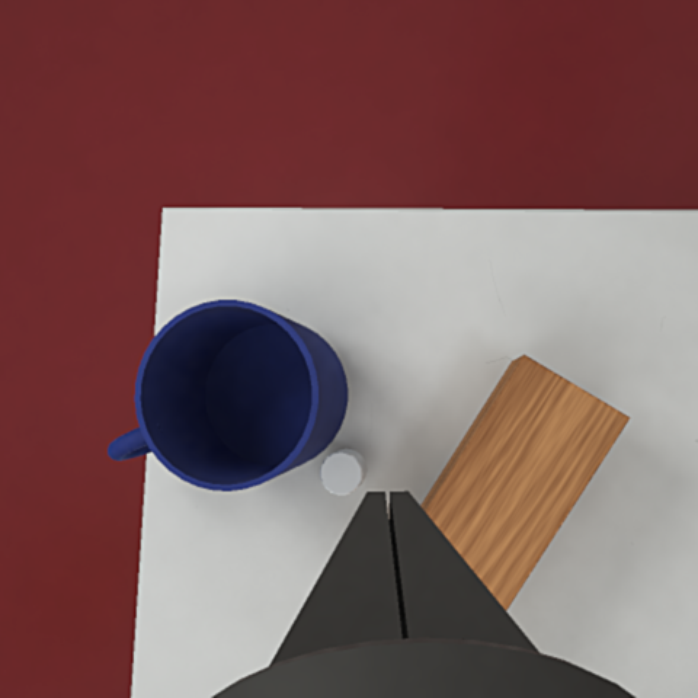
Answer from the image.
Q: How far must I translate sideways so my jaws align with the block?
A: 7.6 centimetres to the right.
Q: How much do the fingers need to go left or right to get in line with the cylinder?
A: 0.6 centimetres to the left.
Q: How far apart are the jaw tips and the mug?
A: 27.2 centimetres.
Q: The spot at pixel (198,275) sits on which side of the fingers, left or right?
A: Left.
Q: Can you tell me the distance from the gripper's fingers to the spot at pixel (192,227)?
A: 31.7 centimetres.
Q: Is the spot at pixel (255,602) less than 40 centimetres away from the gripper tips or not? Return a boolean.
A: True
